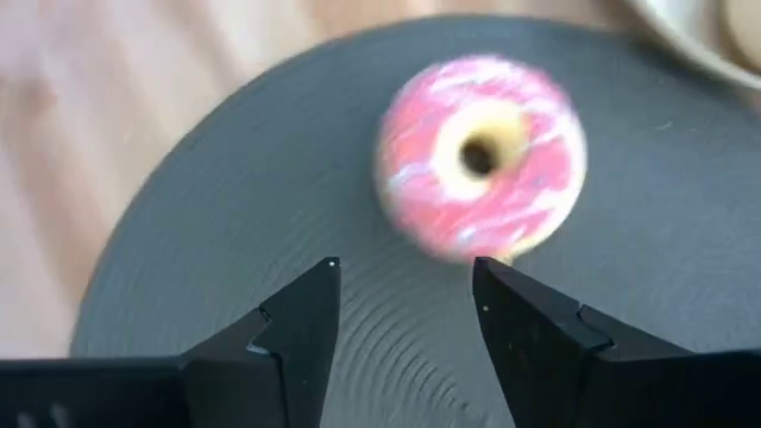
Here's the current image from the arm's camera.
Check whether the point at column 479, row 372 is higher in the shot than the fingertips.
no
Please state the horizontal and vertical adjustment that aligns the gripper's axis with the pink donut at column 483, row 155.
3.2cm right and 2.1cm up
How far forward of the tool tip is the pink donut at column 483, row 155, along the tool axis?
around 6.1cm
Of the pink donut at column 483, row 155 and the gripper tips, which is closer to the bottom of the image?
the gripper tips
